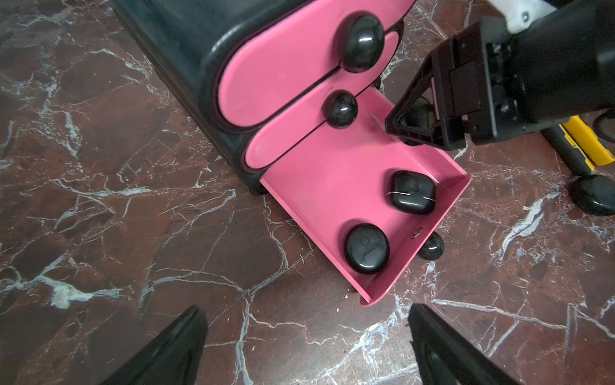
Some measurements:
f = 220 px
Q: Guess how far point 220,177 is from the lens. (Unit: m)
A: Estimated at 0.264 m.
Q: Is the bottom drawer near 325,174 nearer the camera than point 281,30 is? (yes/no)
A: No
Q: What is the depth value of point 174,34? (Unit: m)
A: Roughly 0.106 m from the viewpoint.
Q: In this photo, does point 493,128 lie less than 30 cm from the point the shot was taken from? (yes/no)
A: Yes
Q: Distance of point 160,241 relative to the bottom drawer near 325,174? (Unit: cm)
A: ~19.8 cm
